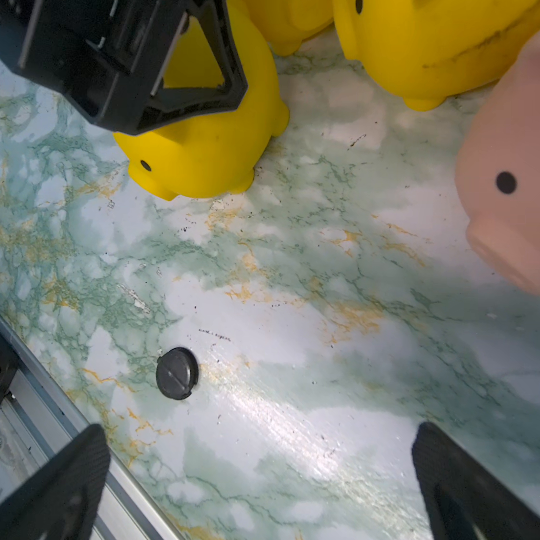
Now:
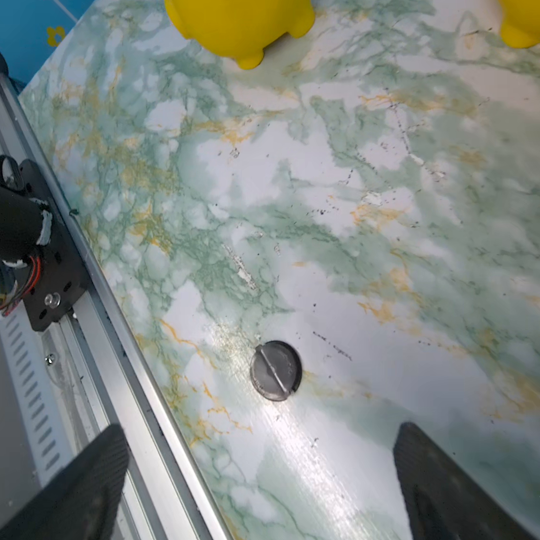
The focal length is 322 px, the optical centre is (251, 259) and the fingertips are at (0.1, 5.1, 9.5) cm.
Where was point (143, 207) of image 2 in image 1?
[49, 277]
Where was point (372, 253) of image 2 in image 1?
[226, 249]
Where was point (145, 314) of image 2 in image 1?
[69, 369]
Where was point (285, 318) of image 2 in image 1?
[177, 327]
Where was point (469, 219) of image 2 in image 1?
[285, 197]
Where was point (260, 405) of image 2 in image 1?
[173, 407]
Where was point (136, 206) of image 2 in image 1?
[43, 278]
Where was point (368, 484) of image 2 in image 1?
[262, 435]
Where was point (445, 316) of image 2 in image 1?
[284, 278]
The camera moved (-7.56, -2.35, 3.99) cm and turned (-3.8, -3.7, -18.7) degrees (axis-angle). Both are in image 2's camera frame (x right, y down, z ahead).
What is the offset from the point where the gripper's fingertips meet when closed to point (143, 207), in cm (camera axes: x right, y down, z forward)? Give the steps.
Same point in image 1: (49, 277)
Lens distortion: small
With the camera's turn undone = (49, 277) rotated by (3.8, 3.7, 18.7) degrees = (84, 195)
Shift in x = 84 - 143 = -59 px
Pixels from centre = 84 - 251 = -167 px
Depth = (focal length × move right - pixels from centre × move ahead) / shift = (322 × (-7.56) - (-167) × 3.99) / (-59) = (-2434.32 - (-666.33)) / (-59) = -1767.99 / (-59) = 30.0 cm
Right of the camera ≈ -10.2 cm
Down from the camera ≈ -4.5 cm
From the fingertips = (right, down, depth) - fingertips = (-10.2, -4.5, 30.0) - (0.1, 5.1, 9.5) = (-10.3, -9.6, 20.5) cm
Would the fingertips close on that exact spot? no
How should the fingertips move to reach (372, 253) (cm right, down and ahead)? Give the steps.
Same point in image 1: (226, 249)
Lens distortion: small
With the camera's turn undone = (226, 249) rotated by (3.8, 3.7, 18.7) degrees = (254, 224)
Shift in x = 254 - 372 = -118 px
Pixels from centre = 254 - 251 = 3 px
Depth = (focal length × move right - pixels from centre × move ahead) / shift = (322 × (-7.56) - 3 × 3.99) / (-118) = (-2434.32 - 11.97) / (-118) = -2446.29 / (-118) = 20.7 cm
Right of the camera = (x - centre x) × depth / focal length = (372 - 251) × 20.7 / 322 = 7.8 cm
Down from the camera = (y - centre y) × depth / focal length = (253 - 259) × 20.7 / 322 = -0.4 cm
From the fingertips = (right, down, depth) - fingertips = (7.8, -0.4, 20.7) - (0.1, 5.1, 9.5) = (7.7, -5.5, 11.2) cm
Would the fingertips close on that exact spot? no
